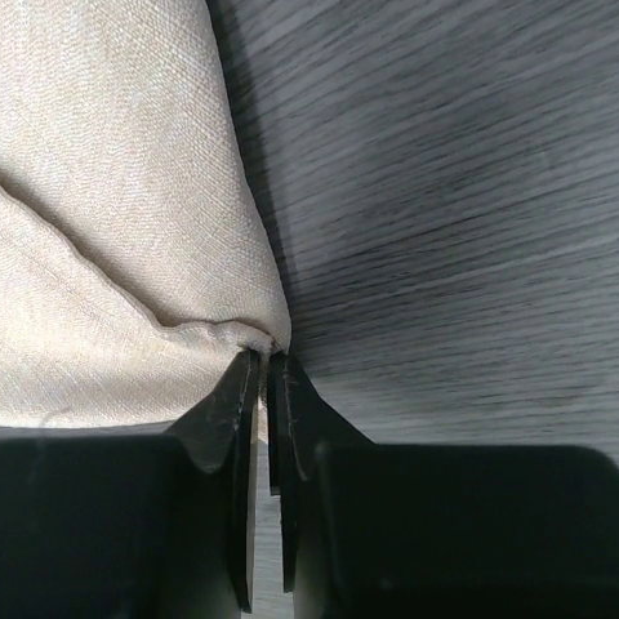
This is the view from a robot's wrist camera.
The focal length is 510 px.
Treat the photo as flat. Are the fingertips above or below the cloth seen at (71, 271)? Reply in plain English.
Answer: In the photo, the fingertips are below the cloth seen at (71, 271).
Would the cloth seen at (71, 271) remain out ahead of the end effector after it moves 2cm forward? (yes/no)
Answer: Yes
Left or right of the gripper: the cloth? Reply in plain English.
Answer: Left, I think.
